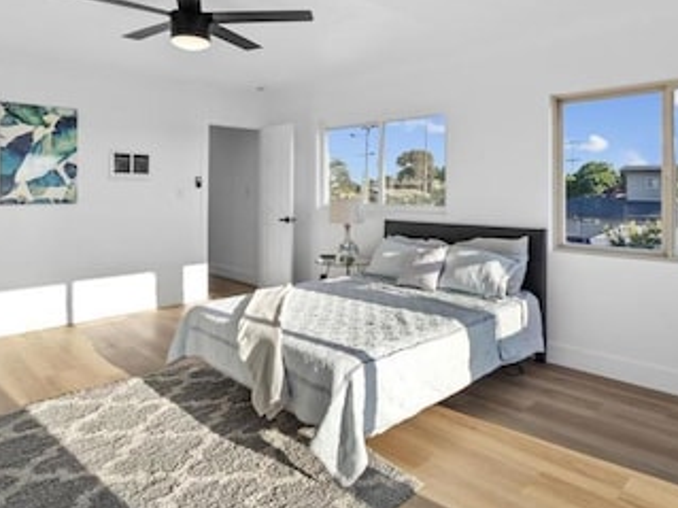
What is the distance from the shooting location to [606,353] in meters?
3.67

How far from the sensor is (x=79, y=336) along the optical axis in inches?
192

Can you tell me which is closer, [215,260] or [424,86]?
[424,86]

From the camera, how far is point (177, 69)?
5097 mm

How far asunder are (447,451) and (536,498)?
1.67ft

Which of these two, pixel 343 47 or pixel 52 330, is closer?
pixel 343 47

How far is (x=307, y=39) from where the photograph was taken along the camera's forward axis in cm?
400

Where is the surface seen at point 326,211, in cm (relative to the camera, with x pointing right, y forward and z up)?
(-13, 596, 53)

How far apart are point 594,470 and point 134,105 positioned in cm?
518

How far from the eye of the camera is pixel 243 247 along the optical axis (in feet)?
24.4

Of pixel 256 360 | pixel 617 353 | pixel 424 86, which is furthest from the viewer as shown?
pixel 424 86

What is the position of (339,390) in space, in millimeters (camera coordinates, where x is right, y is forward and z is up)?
(10, 2459, -602)

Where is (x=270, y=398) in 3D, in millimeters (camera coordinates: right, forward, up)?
(-335, 2761, -712)

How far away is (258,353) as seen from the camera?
9.46 ft

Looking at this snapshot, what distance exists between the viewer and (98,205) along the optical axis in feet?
17.6

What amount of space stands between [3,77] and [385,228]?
379 centimetres

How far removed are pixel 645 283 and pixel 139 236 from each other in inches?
190

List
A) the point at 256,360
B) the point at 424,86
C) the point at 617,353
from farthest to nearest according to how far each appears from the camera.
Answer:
the point at 424,86 → the point at 617,353 → the point at 256,360

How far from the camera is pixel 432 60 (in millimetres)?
4485

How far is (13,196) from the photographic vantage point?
16.0 feet

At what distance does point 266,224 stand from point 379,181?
1.71m

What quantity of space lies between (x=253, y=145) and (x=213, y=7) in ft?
13.2
